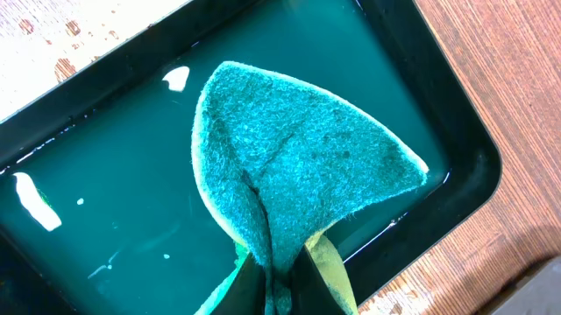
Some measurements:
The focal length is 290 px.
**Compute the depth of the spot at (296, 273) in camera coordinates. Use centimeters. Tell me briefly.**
I'd say 7 centimeters.

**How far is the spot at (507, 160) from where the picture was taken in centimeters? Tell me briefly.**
I'd say 22 centimeters.

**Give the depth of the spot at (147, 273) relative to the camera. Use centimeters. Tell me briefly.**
I'd estimate 18 centimeters.

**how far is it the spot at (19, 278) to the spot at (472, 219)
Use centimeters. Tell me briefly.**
It's about 30 centimeters.

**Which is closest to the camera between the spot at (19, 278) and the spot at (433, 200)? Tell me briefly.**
Going with the spot at (19, 278).

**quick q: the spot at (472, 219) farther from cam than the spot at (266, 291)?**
Yes

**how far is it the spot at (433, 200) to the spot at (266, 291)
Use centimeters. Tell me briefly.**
Approximately 16 centimeters.

